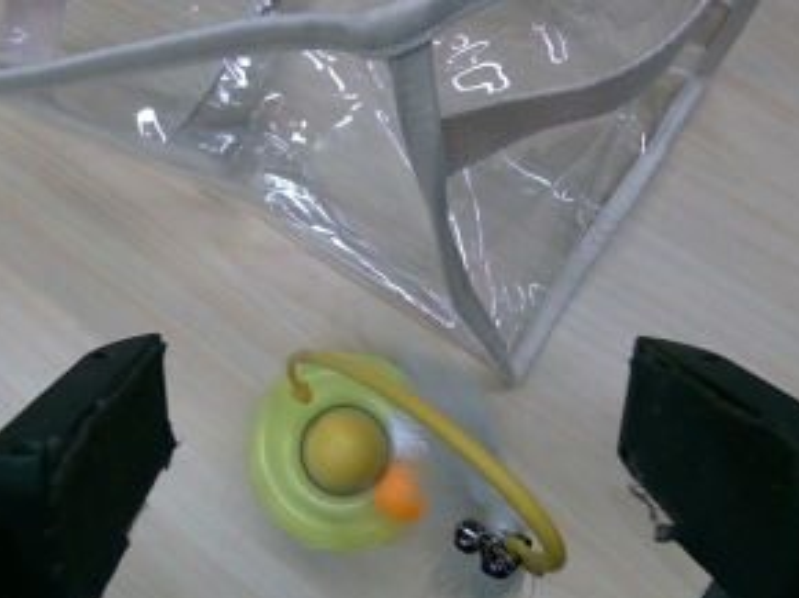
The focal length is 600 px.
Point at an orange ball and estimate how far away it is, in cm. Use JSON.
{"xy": [400, 502], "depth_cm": 24.6}
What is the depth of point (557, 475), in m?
0.292
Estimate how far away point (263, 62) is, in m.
0.355
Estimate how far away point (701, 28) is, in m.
0.293
